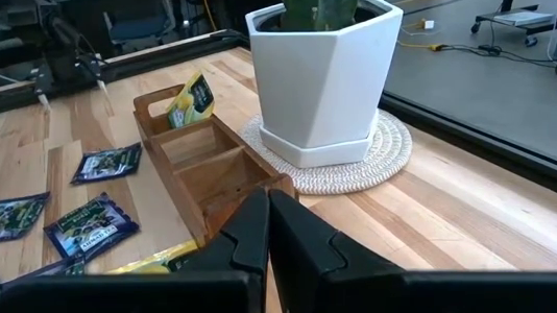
What is the Euclidean distance from the gripper fingertips to the wooden tray at 211,169? No need to be exact. Tell me briefly.
Straight-line range from the fingertips to the wooden tray at 211,169: 0.20 m.
